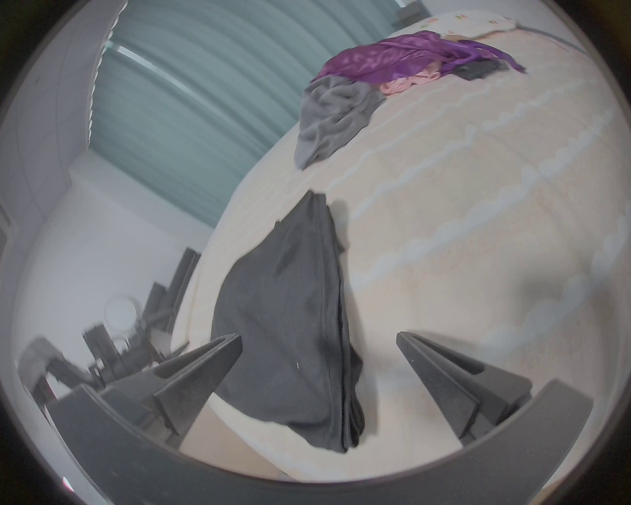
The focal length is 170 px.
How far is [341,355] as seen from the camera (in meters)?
0.11

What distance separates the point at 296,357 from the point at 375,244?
0.375 feet

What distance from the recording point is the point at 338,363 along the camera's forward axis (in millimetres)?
105

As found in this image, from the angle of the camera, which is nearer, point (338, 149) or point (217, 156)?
point (338, 149)

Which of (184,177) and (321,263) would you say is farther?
(184,177)

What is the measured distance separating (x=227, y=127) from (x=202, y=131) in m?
0.29

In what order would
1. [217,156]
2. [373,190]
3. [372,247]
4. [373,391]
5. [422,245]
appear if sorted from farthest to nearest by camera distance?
[217,156] > [373,190] > [372,247] > [422,245] > [373,391]

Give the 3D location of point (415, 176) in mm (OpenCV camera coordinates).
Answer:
(96, -72, 139)

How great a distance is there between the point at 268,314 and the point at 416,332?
0.458 feet

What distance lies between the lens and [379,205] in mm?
157

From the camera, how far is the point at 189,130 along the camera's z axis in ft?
3.98

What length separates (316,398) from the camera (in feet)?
0.32

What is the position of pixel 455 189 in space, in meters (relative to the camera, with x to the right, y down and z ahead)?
(0.111, -0.050, 0.106)

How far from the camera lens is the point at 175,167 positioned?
1.54m

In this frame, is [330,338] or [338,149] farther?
[338,149]

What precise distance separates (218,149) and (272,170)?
1.37 metres

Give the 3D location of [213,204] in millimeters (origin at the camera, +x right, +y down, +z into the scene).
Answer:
(-1374, -656, 2048)

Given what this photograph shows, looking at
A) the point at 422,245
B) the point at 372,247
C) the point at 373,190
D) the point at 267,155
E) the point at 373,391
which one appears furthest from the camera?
the point at 267,155

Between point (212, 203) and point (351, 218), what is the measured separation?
7.938 feet

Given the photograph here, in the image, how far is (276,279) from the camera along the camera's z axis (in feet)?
0.60

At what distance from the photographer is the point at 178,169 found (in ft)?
5.16

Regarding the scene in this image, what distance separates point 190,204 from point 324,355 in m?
2.73

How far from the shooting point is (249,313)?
0.643 feet
